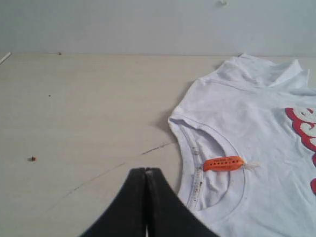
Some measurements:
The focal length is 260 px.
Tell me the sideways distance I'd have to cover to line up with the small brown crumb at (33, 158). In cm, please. left: 15.3 centimeters
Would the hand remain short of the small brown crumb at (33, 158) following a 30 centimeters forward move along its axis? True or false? false
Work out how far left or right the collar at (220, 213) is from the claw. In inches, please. right: 3.4 inches
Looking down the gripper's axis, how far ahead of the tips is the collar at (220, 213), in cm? about 14.1 centimeters
